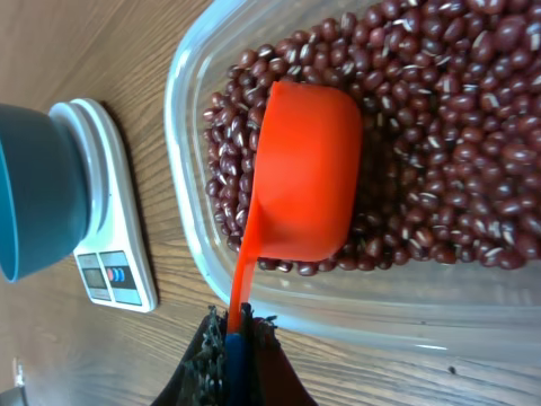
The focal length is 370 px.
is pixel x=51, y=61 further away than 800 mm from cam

No

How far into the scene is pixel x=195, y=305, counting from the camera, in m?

About 0.296 m

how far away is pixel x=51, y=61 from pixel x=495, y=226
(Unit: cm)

About 53.2 cm

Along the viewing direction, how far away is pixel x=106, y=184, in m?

About 0.322 m

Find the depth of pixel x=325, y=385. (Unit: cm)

About 21.4 cm

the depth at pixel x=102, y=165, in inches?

About 12.5 in

